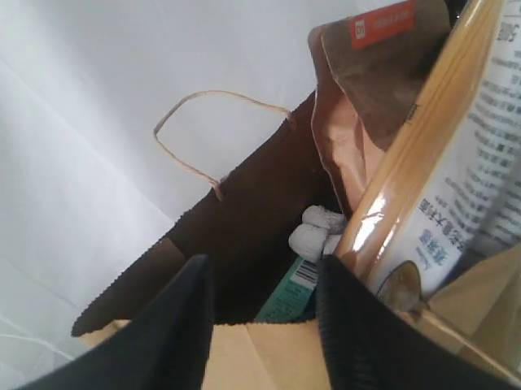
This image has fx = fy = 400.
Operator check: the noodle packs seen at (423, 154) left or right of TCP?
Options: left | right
right
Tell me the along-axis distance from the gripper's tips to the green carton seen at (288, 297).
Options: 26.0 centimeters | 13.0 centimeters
13.0 centimeters
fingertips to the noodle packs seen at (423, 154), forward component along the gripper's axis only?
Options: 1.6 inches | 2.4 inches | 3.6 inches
2.4 inches
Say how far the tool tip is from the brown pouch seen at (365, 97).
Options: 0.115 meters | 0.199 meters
0.115 meters
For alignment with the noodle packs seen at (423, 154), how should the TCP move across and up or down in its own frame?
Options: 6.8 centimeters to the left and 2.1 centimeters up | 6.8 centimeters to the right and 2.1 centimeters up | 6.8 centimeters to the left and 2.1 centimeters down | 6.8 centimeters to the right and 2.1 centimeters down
6.8 centimeters to the right and 2.1 centimeters up
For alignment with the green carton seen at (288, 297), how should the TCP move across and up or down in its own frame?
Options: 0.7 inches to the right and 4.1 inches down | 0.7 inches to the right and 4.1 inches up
0.7 inches to the right and 4.1 inches down
